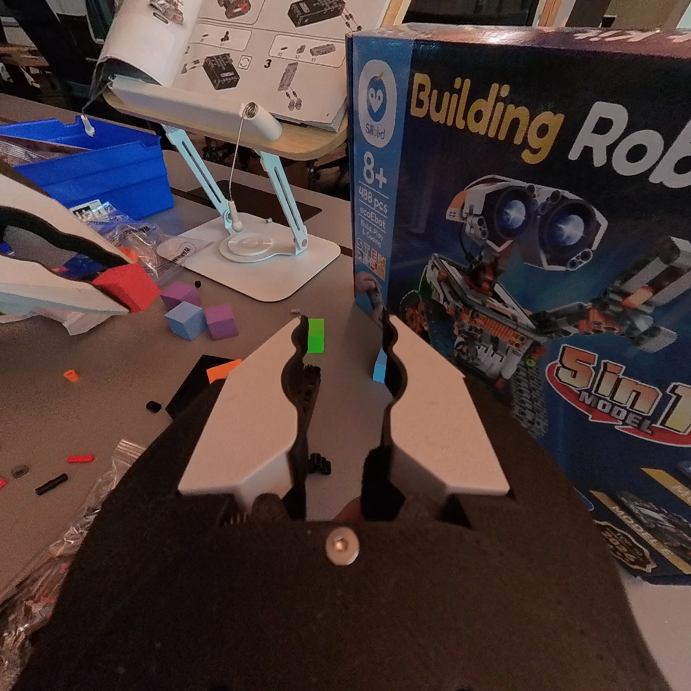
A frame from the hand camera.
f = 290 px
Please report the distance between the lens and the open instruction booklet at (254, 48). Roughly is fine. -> 10 inches or so.
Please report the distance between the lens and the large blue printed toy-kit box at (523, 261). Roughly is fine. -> 6 inches or so.
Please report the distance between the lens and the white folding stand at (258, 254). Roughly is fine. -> 16 inches or so.
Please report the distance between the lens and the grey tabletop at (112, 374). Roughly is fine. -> 10 inches or so.
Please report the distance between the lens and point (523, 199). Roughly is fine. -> 5 inches or so.
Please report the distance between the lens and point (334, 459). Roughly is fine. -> 9 inches or so.
